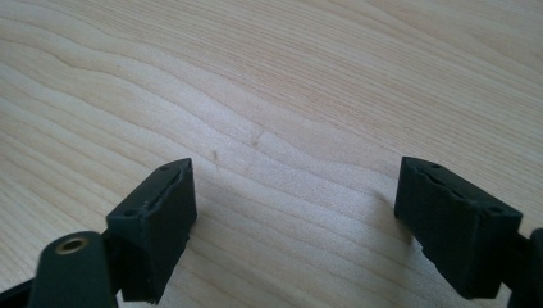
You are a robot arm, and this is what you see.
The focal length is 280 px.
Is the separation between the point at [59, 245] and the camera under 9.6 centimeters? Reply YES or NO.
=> YES
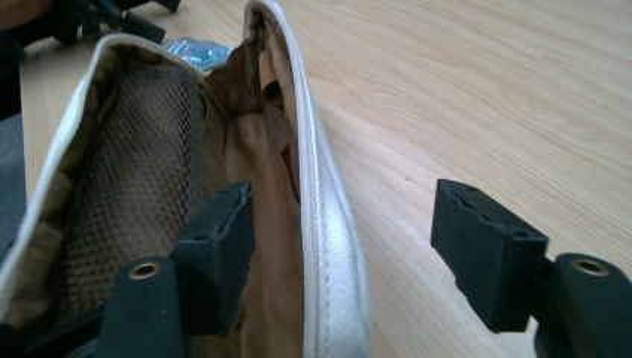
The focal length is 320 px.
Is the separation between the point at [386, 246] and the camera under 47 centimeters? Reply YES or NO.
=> YES
